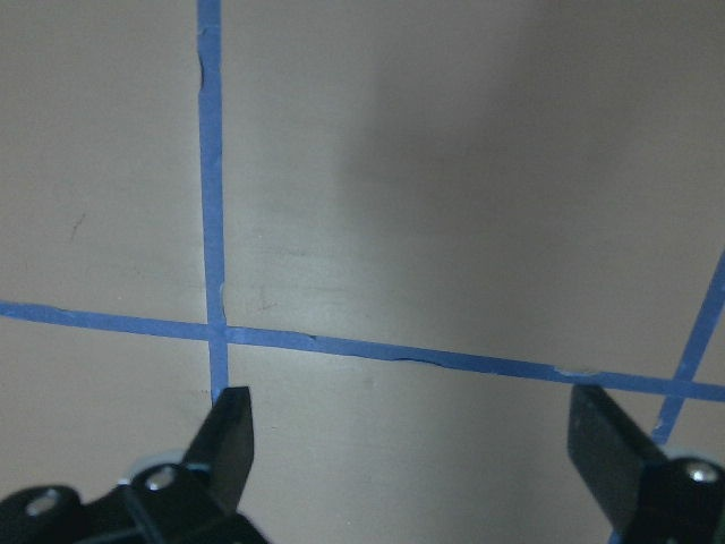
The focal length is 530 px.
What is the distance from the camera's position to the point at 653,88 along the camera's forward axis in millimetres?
218

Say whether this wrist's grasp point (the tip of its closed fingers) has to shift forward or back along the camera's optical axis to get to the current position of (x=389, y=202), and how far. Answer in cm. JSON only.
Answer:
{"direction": "forward", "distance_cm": 8.7}

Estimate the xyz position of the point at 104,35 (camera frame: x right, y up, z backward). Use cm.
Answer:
(-11.5, 10.1, -22.7)

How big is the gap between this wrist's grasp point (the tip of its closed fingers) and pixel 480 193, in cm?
11.6

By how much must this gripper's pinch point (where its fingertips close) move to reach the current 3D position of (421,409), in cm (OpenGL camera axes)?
(1.6, -3.7, -12.9)

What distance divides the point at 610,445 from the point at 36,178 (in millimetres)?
268

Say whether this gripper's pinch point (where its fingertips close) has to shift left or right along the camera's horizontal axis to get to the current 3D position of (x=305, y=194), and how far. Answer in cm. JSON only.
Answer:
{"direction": "left", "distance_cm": 4.2}

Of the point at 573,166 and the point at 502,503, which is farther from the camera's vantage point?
the point at 502,503

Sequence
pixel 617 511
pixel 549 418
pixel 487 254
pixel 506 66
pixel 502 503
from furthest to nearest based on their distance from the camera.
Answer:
1. pixel 502 503
2. pixel 549 418
3. pixel 487 254
4. pixel 506 66
5. pixel 617 511

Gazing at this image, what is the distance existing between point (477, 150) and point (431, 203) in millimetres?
31

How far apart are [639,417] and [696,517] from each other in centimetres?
21.6

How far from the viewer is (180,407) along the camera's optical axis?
0.988 ft

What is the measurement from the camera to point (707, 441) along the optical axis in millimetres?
282

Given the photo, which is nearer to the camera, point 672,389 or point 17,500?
point 17,500

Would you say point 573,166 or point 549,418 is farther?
point 549,418

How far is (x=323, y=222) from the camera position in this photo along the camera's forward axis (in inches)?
9.92

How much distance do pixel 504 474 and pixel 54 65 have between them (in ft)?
1.00

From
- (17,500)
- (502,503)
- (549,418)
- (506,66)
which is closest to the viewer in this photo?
(17,500)

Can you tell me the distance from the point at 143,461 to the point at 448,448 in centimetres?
18.2

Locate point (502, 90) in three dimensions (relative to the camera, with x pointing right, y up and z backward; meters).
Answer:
(0.055, 0.076, -0.223)

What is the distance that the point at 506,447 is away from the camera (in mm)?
293

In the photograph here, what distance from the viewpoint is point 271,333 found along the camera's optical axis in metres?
0.28

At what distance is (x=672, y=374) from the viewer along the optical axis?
0.880 ft

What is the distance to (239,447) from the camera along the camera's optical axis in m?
0.13

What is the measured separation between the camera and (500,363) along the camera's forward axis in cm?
27.3

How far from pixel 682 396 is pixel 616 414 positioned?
18.4 centimetres

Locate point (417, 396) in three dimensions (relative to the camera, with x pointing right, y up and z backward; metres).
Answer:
(0.024, -0.068, -0.285)
